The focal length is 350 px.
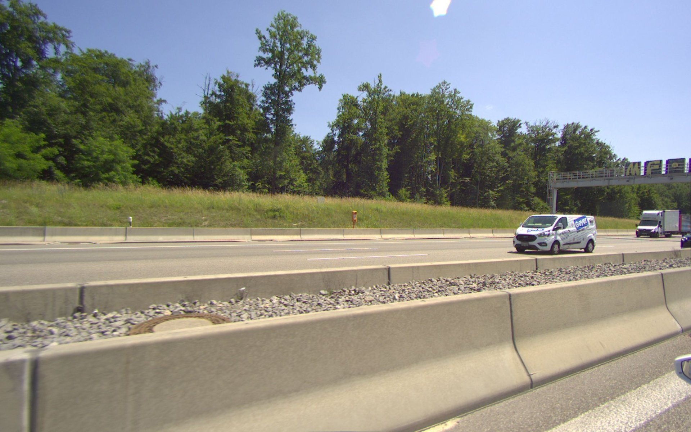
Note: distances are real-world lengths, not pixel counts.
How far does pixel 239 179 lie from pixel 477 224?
97.5 feet

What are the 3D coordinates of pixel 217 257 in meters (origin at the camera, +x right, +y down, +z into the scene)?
(-4.48, 1.30, 12.16)

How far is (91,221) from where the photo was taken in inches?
874

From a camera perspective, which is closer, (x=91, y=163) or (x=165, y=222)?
(x=165, y=222)

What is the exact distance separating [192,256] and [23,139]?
28664mm

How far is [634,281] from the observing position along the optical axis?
4.80 metres

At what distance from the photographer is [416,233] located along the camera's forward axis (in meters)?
30.8

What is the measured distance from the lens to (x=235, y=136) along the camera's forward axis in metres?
51.6

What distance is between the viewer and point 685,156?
3744 cm

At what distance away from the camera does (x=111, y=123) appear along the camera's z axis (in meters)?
40.5

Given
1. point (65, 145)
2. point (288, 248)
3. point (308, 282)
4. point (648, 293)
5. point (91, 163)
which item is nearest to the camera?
point (308, 282)

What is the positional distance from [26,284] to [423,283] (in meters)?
7.89

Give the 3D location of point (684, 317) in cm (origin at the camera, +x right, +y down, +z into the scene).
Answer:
(491, 139, 518)

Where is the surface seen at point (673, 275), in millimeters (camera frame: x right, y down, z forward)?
(5001, 836, 5444)

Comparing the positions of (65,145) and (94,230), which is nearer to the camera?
(94,230)

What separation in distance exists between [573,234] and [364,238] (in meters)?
12.5

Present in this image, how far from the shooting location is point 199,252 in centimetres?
1414

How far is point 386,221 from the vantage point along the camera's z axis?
34.6m

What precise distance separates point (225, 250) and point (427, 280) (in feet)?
38.1

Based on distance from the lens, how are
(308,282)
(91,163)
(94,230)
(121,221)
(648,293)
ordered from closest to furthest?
(308,282), (648,293), (94,230), (121,221), (91,163)

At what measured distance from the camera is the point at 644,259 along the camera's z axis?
27.9 feet

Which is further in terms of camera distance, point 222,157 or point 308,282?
point 222,157

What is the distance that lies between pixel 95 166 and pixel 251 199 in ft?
48.0
